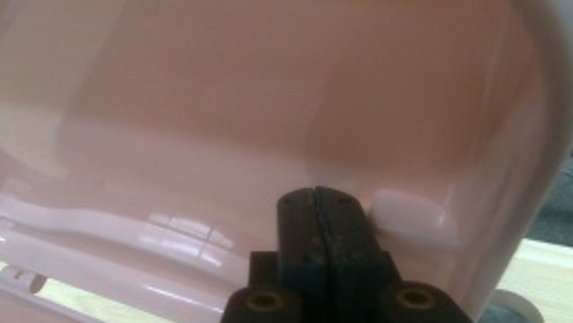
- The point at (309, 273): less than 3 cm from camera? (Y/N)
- N
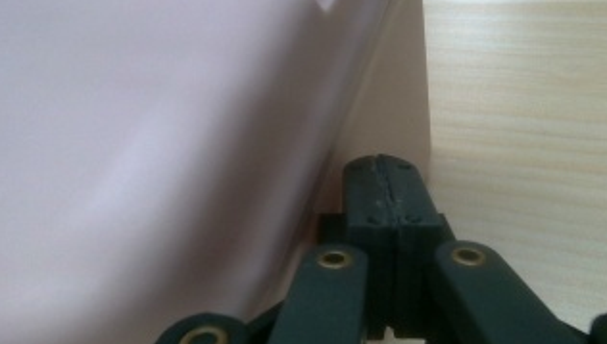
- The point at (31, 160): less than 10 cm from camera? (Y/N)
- Y
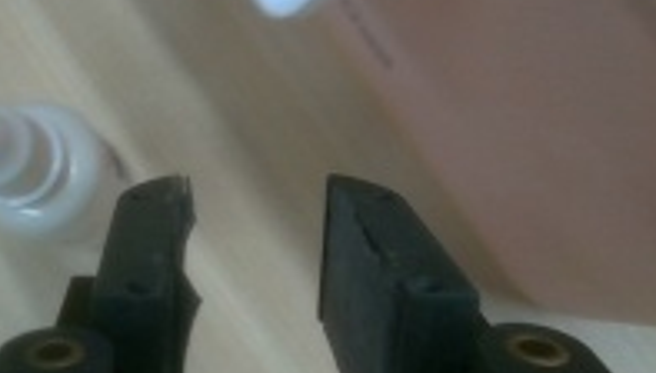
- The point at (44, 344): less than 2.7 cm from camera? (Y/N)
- N
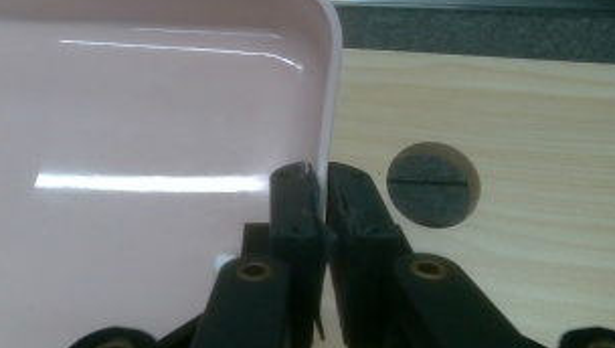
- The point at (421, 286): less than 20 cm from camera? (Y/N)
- Y
